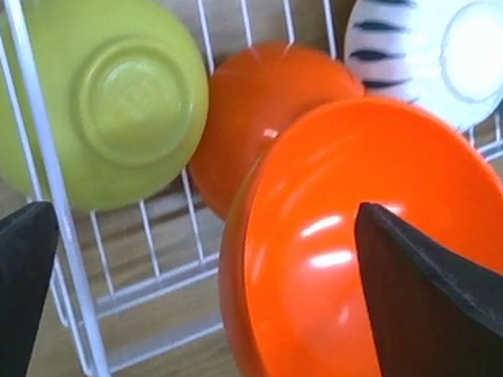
Relative to the gripper's fingertips, the more distant of the striped bowl @ [432, 27] and the red-orange bowl @ [338, 148] is the striped bowl.
Relative to the gripper, the lime green bowl @ [120, 66] is on the left.
Sliding the red-orange bowl @ [338, 148] over to the lime green bowl @ [120, 66] would move it in the image in this vertical direction: up.
